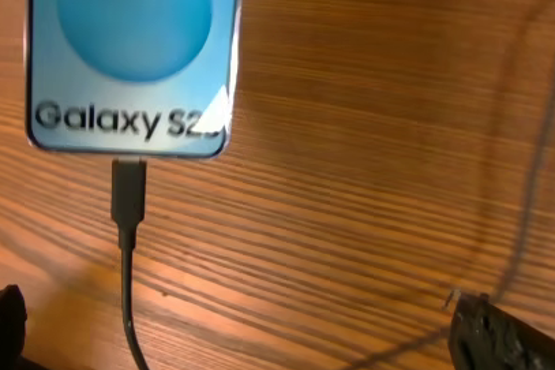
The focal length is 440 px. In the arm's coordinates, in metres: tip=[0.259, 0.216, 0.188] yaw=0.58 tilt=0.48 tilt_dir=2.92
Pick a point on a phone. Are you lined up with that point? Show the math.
Phone: pixel (134, 30)
Spot straight below the gripper: (347, 181)
Gap right in the picture ≈ -0.052 m
Gap up in the picture ≈ 0.070 m
Picture right, in the arm's axes = (cos(yaw), sin(yaw)) = (cos(0.58), sin(0.58)) = (0.836, 0.548)
Picture up, in the arm's axes = (-sin(yaw), cos(yaw)) = (-0.548, 0.836)
Move = gap right * picture right + gap up * picture up = -0.052 * (0.836, 0.548) + 0.070 * (-0.548, 0.836) = (-0.082, 0.030) m
New position = tip + move = (0.259, 0.216) + (-0.082, 0.030) = (0.177, 0.246) m
Distance to move = sqrt((-0.082)^2 + 0.030^2) = 0.087 m
Lined up (within 0.02 m)? 0.087 >= 0.02, so no
